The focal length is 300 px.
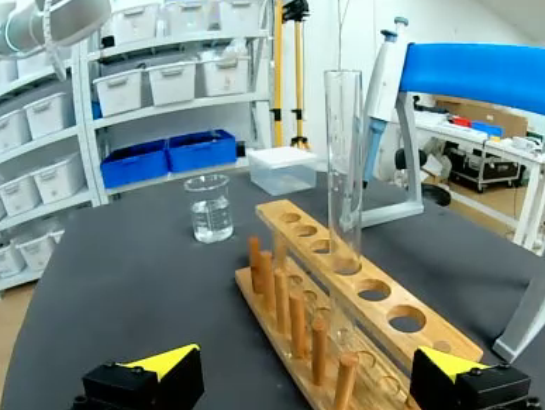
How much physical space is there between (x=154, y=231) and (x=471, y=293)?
18.43 inches

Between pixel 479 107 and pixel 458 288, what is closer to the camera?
pixel 458 288

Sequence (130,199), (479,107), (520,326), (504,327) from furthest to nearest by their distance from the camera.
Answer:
(479,107) → (130,199) → (504,327) → (520,326)

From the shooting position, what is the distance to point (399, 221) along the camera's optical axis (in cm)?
43.4

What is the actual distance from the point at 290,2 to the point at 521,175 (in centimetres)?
342.2

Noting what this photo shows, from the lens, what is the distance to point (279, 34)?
159.3cm

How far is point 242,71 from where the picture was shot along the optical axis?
165.6 cm

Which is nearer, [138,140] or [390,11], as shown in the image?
[138,140]

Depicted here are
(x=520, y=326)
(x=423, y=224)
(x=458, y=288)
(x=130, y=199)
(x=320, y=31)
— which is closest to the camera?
(x=520, y=326)

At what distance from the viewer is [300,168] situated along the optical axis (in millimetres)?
580

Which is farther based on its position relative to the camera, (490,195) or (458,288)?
(490,195)

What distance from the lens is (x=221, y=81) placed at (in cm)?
164.0

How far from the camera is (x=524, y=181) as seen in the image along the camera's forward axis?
114.30 inches

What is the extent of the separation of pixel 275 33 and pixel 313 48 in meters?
0.849

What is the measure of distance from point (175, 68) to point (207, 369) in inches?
64.44

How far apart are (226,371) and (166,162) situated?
1.646m

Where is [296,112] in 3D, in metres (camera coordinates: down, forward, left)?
(-0.651, 2.001, -0.153)

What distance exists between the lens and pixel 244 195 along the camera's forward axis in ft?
1.952

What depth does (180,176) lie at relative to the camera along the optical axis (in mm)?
1735

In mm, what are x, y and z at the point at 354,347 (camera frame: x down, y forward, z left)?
(110, 207, -63)

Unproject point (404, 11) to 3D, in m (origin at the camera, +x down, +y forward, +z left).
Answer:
(-2.125, 2.452, -1.296)

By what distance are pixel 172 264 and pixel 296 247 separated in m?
0.218

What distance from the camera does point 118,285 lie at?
0.334 meters
